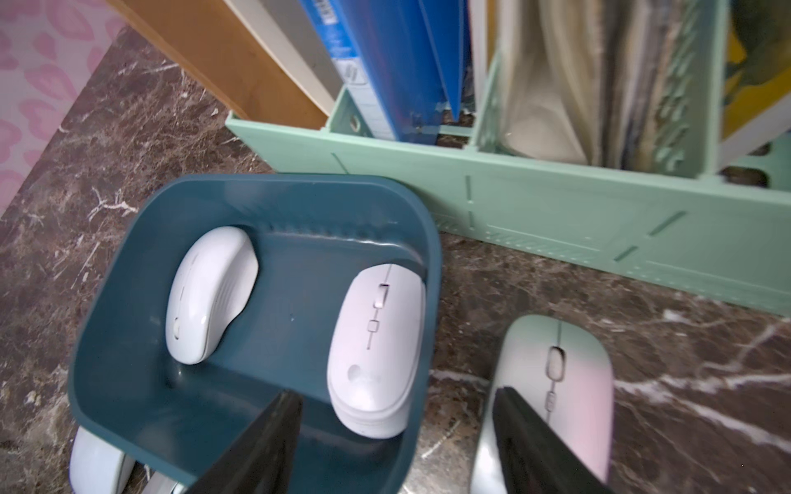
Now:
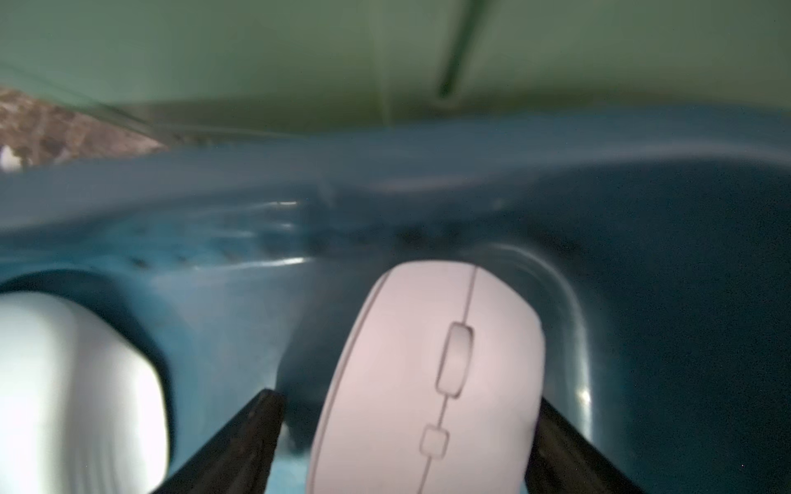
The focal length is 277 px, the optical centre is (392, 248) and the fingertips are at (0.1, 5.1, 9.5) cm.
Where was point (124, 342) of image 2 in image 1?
[253, 255]
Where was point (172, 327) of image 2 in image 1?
[271, 255]
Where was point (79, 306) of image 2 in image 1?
[247, 236]
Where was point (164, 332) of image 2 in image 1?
[267, 256]
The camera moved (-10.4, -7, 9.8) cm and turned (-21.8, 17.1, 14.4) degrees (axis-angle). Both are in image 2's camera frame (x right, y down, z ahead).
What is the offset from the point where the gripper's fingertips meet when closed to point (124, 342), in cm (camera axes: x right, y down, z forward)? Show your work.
Same point in image 1: (253, 255)
Lens distortion: small
With the camera's turn undone = (253, 255) rotated by (21.8, -17.1, -14.4) degrees = (110, 193)
Parallax in y = 193 - 342 = -149 px
Pixels from centre = 193 - 248 = -55 px
Depth = (focal length * move down - pixels from centre * move ahead) / parallax = (277 * (-7) - (-55) * 9.8) / (-149) = (-1939 - (-539)) / (-149) = -1400 / (-149) = 9.4 cm
Right of the camera ≈ -9.1 cm
Down from the camera ≈ 3.0 cm
Offset = (right, down, depth) - fingertips = (-9.1, 3.0, 9.4) - (0.1, 5.1, 9.5) = (-9.2, -2.1, -0.1) cm
If I closed now, would that point be between the fingertips? no
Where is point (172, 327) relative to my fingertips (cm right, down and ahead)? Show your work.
Same point in image 1: (271, 255)
Lens distortion: small
With the camera's turn undone = (271, 255) rotated by (21.8, -17.1, -14.4) degrees = (137, 187)
Parallax in y = 187 - 327 = -140 px
Pixels from centre = 187 - 248 = -61 px
Depth = (focal length * move down - pixels from centre * move ahead) / parallax = (277 * (-7) - (-61) * 9.8) / (-140) = (-1939 - (-597.8)) / (-140) = -1341.2 / (-140) = 9.6 cm
Right of the camera = (x - centre x) * depth / focal length = (172 - 392) * 9.6 / 277 = -7.6 cm
Down from the camera = (y - centre y) * depth / focal length = (327 - 248) * 9.6 / 277 = 2.7 cm
Offset = (right, down, depth) - fingertips = (-7.6, 2.7, 9.6) - (0.1, 5.1, 9.5) = (-7.7, -2.4, 0.1) cm
If I closed now, would that point be between the fingertips? no
